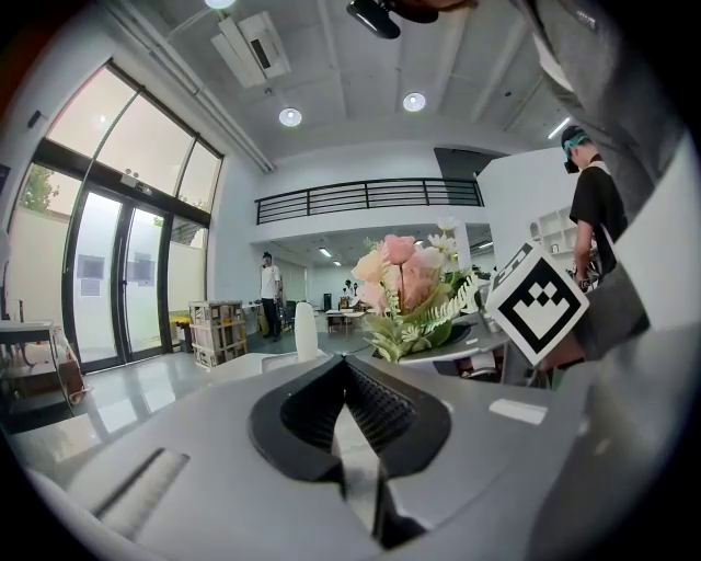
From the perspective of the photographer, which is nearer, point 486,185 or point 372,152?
point 486,185

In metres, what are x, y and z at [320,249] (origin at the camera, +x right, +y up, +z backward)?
(-0.878, 0.960, -5.481)

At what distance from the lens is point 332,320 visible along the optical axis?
386.4 centimetres

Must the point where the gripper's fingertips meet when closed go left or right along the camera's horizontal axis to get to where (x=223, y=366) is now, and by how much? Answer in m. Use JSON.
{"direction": "left", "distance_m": 0.471}

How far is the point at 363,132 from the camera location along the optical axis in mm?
3772

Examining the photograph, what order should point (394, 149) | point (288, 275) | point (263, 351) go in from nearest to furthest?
point (263, 351) < point (394, 149) < point (288, 275)

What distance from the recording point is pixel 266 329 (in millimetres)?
3919

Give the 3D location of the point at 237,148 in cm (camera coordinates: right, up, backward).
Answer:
(-287.3, 340.8, -320.2)

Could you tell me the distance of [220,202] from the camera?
300.9 cm

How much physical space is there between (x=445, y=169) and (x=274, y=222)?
492.1cm

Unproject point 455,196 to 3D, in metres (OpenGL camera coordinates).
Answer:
(2.847, 2.127, -3.618)

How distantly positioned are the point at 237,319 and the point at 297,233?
8.318 feet

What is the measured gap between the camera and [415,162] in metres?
3.732

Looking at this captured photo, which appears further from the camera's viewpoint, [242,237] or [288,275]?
[288,275]

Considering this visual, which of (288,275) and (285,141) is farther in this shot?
(288,275)

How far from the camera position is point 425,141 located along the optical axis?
357.6 centimetres

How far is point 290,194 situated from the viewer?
4.099 meters

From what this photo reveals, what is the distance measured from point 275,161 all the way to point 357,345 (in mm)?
5560

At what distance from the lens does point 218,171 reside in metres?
3.048

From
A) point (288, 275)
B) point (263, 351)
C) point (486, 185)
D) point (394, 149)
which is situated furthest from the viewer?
point (288, 275)

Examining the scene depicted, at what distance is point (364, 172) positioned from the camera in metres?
3.887

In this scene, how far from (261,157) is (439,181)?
16.091ft

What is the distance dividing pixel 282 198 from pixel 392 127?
3783mm

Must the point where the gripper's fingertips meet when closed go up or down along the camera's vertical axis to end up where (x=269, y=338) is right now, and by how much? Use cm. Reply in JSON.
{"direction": "down", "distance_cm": 135.0}

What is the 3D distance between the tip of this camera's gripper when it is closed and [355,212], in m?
4.035

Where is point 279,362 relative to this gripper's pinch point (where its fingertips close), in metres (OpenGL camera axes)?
(-0.238, -0.240, -0.403)

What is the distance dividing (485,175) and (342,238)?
4150mm
